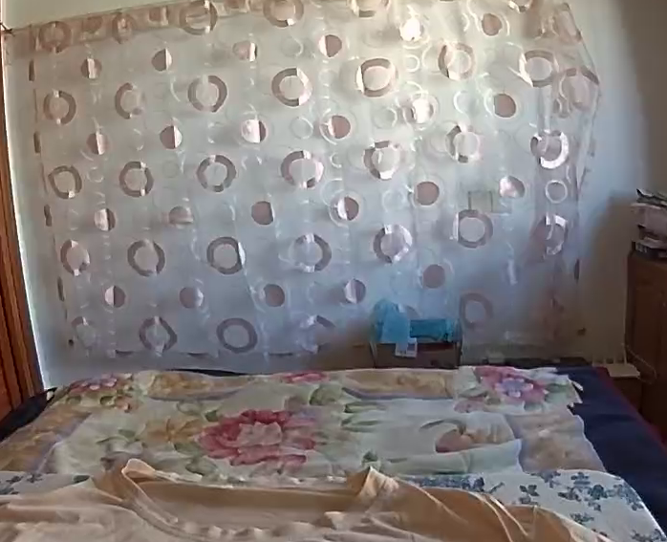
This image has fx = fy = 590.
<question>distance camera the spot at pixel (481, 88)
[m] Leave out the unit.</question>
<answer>2.08</answer>
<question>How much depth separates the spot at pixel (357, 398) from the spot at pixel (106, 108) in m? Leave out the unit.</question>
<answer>0.77</answer>
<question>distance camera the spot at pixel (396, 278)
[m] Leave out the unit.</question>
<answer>2.19</answer>
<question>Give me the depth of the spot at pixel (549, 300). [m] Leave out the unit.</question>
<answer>2.15</answer>
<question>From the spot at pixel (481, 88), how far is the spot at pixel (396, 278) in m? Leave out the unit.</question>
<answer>0.79</answer>
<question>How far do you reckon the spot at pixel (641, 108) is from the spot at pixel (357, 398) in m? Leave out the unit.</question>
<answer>1.65</answer>
